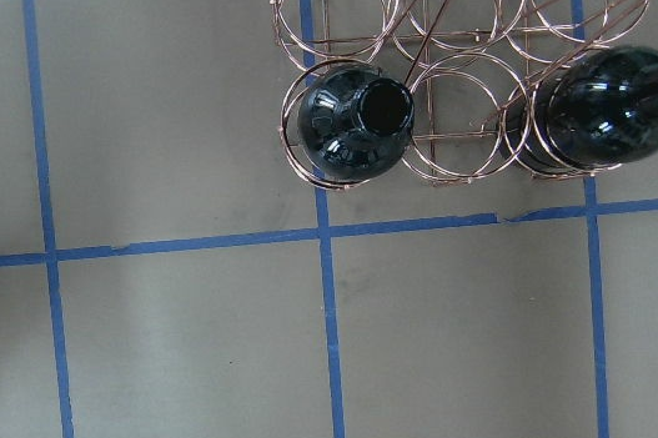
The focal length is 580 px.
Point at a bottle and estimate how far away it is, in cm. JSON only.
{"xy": [357, 110], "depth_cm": 26.0}
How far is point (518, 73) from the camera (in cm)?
51.0
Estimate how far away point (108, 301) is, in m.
0.522
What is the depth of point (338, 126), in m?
0.333
